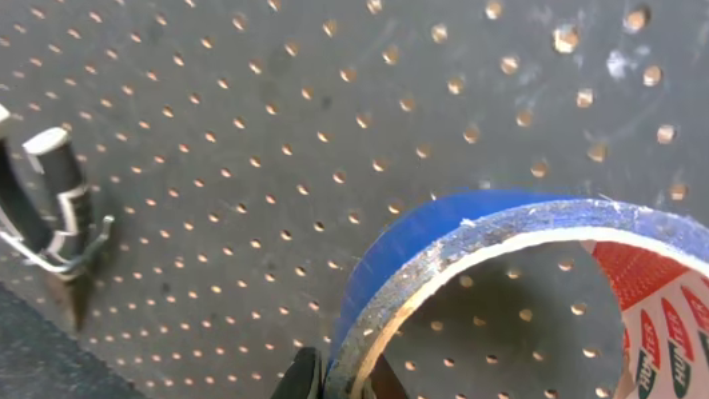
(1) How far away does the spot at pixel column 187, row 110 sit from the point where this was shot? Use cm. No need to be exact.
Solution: 21cm
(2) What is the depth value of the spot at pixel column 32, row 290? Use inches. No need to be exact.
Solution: 12in
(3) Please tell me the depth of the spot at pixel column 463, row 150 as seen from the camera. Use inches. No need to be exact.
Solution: 7in
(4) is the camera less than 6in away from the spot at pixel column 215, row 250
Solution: No
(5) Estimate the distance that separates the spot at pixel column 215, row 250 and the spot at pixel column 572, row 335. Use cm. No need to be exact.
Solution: 17cm
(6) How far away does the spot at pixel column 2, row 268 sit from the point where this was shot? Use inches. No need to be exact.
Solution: 12in
